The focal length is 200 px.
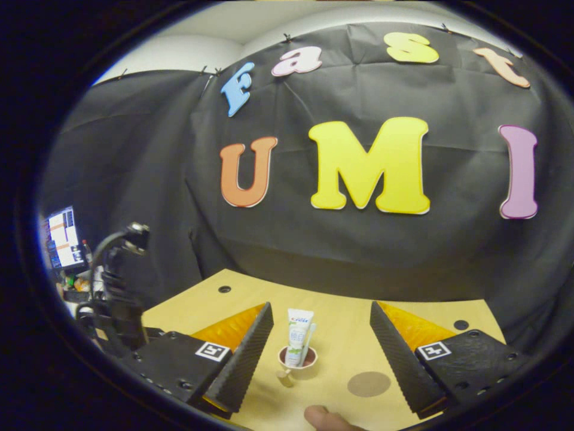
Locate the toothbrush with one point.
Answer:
[306,346]

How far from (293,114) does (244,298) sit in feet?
2.544

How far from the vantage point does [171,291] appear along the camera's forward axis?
0.790 m

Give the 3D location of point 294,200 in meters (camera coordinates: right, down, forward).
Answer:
(0.024, -0.055, 0.631)

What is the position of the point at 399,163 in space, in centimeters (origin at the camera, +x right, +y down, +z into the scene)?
(30.2, -16.8, 43.6)

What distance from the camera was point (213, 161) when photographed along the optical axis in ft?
2.712

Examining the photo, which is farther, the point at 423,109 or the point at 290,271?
the point at 290,271

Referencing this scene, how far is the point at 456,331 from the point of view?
0.889ft

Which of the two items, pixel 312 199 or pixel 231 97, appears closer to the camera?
pixel 312 199

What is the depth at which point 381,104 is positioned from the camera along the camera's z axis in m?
0.426

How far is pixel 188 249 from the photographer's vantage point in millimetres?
962

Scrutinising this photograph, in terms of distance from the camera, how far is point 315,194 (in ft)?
1.933

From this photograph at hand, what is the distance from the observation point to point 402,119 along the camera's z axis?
0.401m

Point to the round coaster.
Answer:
[368,384]

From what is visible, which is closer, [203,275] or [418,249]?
[418,249]

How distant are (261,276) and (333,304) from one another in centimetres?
33.8

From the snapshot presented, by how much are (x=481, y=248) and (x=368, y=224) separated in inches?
14.62

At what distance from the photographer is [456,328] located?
0.282m

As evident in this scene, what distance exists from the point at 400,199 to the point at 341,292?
414 millimetres
